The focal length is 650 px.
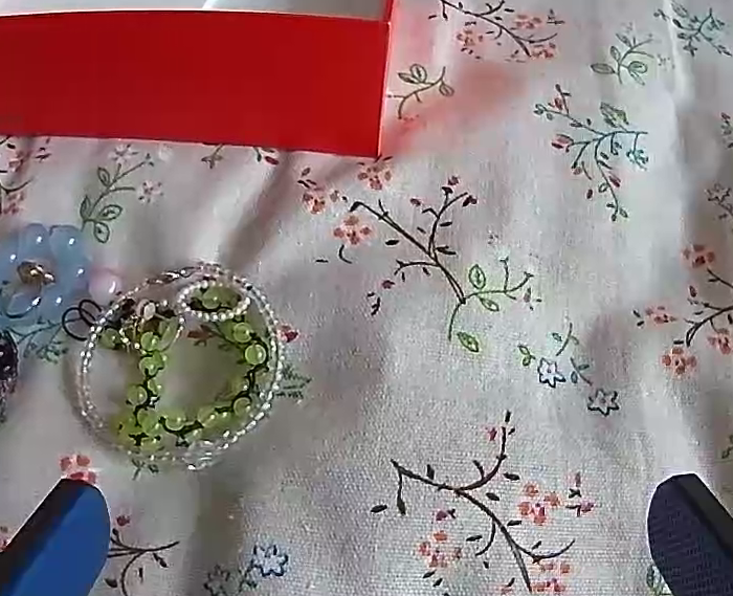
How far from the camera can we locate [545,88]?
9.00 inches

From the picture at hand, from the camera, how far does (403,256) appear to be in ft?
0.652

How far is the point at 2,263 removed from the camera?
0.190 metres

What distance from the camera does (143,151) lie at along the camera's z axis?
214mm

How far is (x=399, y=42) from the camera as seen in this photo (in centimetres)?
24.6

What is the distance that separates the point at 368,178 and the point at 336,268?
0.034 metres

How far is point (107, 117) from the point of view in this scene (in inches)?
8.14

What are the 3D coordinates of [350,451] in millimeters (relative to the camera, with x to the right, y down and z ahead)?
(-4, 41, 168)

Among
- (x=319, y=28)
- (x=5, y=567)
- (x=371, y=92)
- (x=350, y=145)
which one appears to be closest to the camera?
(x=5, y=567)

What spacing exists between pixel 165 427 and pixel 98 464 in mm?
23

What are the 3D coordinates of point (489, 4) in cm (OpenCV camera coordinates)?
(5.3, -12.8, 25.8)

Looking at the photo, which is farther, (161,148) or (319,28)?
(161,148)

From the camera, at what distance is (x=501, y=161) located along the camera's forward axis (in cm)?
21.2

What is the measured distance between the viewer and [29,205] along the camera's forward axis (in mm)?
206

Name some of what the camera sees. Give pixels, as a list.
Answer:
- blue bead bracelet [1,294]
- clear bead ring [180,368]

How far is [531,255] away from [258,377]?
93 mm

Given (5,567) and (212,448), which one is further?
(212,448)

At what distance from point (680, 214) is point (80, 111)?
21.8 cm
